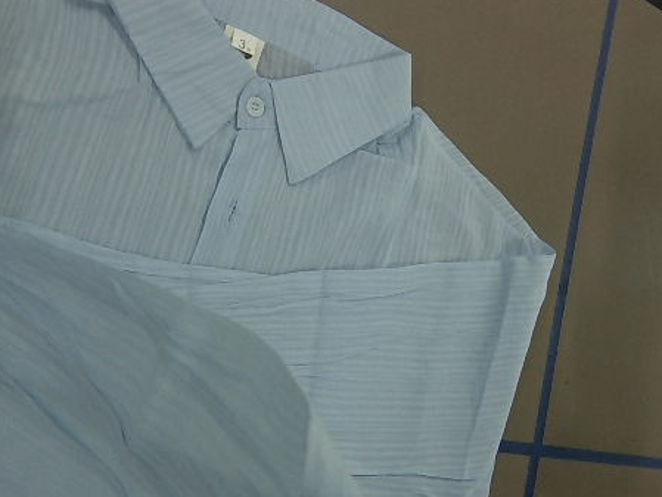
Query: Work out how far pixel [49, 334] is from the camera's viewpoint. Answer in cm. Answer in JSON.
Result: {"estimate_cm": 32.3}
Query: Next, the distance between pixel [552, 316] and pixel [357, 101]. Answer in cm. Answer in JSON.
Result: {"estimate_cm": 23.9}
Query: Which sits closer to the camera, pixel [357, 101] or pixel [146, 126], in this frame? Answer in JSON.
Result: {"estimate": "pixel [146, 126]"}
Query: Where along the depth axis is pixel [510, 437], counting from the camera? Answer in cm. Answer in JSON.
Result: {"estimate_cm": 52.3}
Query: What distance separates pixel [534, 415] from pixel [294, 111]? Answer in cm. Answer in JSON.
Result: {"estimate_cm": 30.3}
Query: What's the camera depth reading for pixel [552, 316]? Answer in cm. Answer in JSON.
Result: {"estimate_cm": 54.7}
